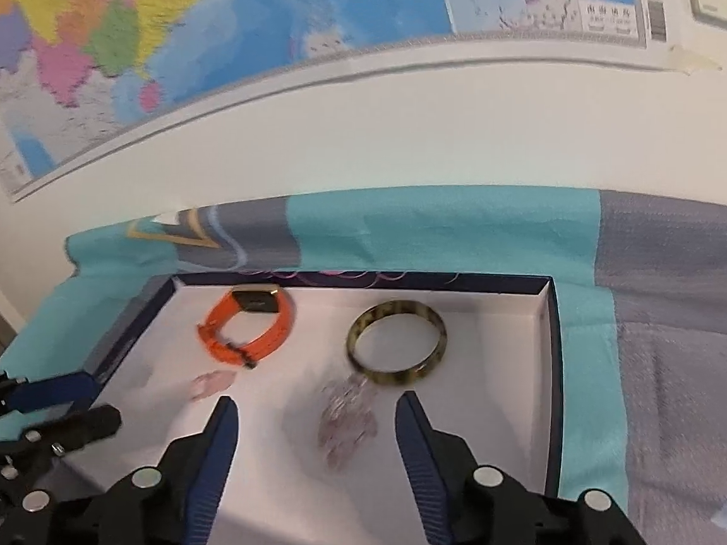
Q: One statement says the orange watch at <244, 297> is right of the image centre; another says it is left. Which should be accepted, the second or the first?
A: The second.
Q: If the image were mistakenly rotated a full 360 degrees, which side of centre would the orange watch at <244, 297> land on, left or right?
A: Left.
